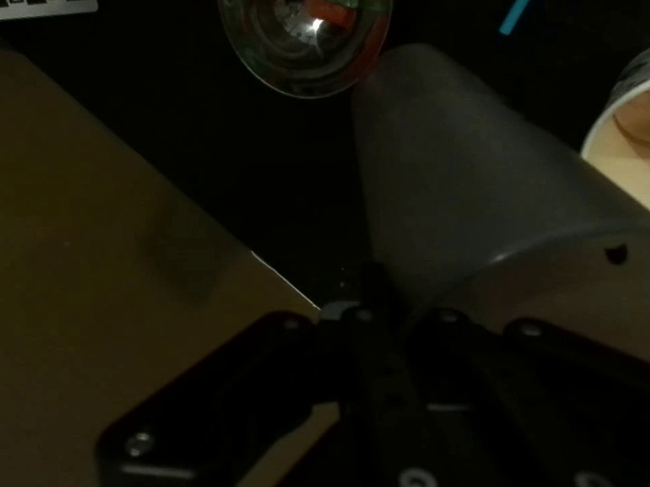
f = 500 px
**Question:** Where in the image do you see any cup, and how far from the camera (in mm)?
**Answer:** <455, 163>, 157 millimeters

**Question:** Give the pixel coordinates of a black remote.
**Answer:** The camera can't see the black remote from here.

